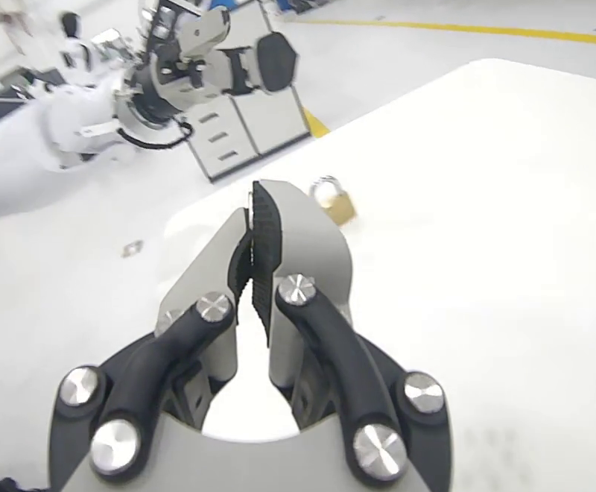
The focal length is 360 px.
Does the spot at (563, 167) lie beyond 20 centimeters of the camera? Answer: Yes
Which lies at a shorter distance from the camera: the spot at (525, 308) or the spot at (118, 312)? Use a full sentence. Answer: Of the spot at (525, 308) and the spot at (118, 312), the lower depth value goes to the spot at (525, 308).
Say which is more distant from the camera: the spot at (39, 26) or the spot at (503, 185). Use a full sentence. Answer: Between the spot at (503, 185) and the spot at (39, 26), the one that lies farther from the camera is the spot at (39, 26).
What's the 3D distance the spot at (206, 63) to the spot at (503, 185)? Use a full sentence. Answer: A straight line from the spot at (206, 63) to the spot at (503, 185) would be 30.7 centimeters long.
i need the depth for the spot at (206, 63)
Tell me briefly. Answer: The depth of the spot at (206, 63) is 30.5 centimeters.
